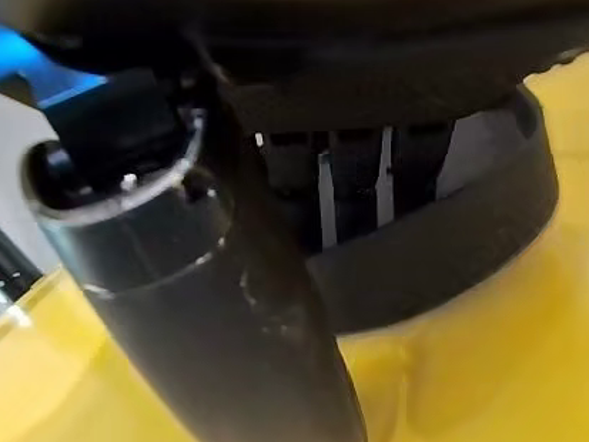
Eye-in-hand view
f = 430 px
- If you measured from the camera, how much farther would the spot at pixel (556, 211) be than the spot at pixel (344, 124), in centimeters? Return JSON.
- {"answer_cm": 8.5}
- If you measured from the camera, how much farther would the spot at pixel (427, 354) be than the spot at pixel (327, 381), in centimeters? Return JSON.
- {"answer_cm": 5.7}
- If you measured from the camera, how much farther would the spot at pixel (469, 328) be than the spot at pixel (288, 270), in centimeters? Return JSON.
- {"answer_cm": 6.2}
